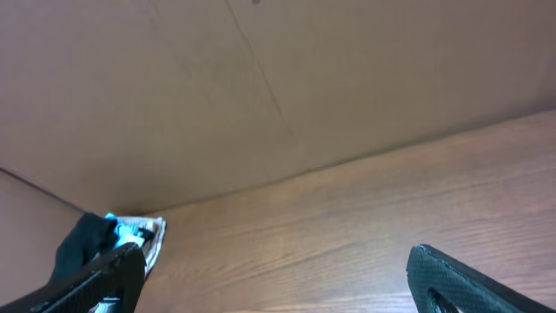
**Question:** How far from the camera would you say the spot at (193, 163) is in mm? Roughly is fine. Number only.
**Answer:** 832

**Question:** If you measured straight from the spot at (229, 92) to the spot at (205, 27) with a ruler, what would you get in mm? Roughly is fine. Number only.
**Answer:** 153

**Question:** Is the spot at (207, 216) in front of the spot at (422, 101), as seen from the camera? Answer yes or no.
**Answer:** No.

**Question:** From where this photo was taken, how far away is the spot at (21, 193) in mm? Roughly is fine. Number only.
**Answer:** 912

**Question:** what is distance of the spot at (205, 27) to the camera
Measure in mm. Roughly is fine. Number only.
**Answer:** 528

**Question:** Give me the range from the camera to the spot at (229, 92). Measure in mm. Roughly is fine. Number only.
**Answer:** 642

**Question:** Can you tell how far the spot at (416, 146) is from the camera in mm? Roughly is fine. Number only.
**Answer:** 780

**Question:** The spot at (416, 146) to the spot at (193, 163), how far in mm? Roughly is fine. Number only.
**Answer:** 639

